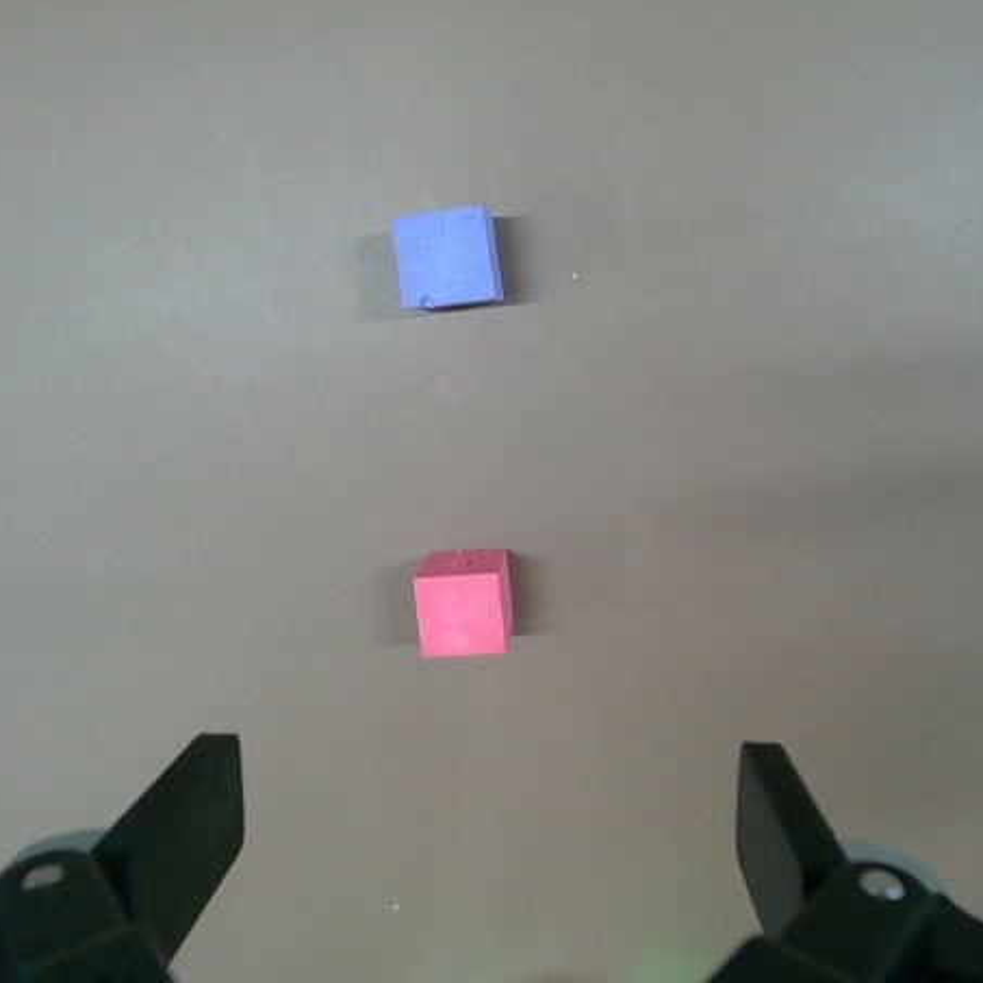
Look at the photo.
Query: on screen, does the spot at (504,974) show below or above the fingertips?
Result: below
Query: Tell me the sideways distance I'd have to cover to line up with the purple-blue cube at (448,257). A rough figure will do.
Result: 2in left
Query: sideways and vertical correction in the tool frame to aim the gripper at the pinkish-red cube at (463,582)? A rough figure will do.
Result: 2in left / 2in down
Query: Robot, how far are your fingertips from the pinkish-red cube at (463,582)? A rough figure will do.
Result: ~17in
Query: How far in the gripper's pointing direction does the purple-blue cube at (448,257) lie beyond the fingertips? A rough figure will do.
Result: ~15in
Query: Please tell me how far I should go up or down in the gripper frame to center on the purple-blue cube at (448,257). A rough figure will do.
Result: 7in up
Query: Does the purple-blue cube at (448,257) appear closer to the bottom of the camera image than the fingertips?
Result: no
